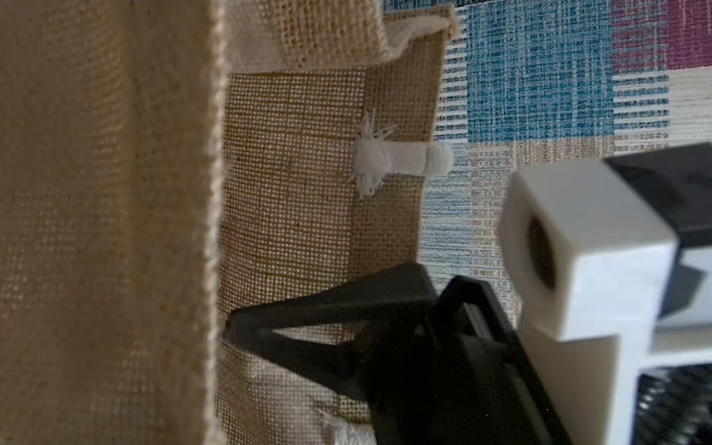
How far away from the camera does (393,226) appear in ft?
0.784

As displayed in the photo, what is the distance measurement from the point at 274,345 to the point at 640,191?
135 mm

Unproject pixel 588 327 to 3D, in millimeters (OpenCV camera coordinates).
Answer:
(54, 24, 138)

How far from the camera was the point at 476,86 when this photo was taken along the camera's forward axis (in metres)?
0.860

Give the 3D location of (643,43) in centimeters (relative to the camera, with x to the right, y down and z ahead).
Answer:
(40.1, -24.7, 81.5)

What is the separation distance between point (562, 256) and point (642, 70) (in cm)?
80.1

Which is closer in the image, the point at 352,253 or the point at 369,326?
the point at 369,326

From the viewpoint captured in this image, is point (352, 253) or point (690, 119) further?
point (690, 119)

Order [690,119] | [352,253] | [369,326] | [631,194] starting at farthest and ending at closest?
[690,119]
[352,253]
[369,326]
[631,194]

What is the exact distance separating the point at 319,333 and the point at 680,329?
0.121m

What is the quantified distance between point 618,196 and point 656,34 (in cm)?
80.1

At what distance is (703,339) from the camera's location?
0.458 ft

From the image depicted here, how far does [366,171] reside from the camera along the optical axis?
238 millimetres

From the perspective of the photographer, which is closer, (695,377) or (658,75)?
(695,377)

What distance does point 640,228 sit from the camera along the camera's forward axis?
129 millimetres

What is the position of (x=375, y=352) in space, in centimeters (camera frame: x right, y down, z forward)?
(0.6, 5.0, 21.2)

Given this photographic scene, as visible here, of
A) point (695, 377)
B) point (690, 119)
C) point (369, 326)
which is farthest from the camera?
point (690, 119)

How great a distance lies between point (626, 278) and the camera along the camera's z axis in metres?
0.130

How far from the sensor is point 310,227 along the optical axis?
0.804 feet

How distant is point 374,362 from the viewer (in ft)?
0.699

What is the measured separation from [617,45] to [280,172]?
2.437 feet

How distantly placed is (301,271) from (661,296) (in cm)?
14.9

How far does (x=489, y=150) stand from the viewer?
859 millimetres
